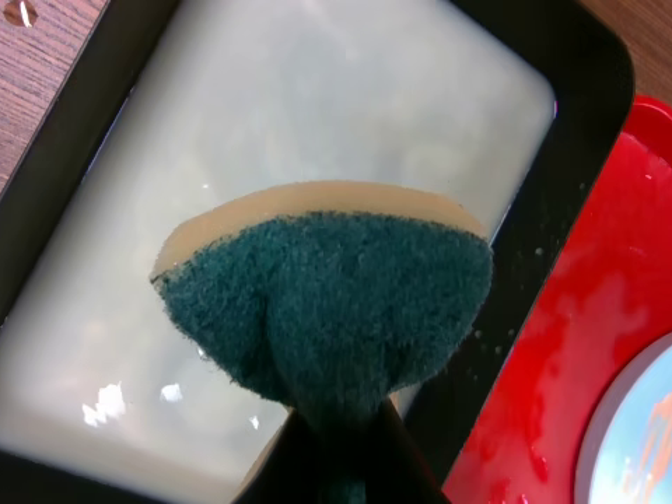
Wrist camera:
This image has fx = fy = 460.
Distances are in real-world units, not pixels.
Operator: how far the point at (620, 49) from the point at (34, 102)
No need to be exact.
Robot: Around 9 inches, point to point.
Operator: Quick one: depth of the point at (583, 104)? No need to be exact.
Robot: Approximately 8 inches.
Operator: Tell me the distance from the viewpoint to the point at (70, 115). No need to be exact.
Robot: Approximately 6 inches.
Operator: From this vantage point, how far off is the point at (81, 475)? No need to be exact.
Robot: Its depth is about 7 inches.
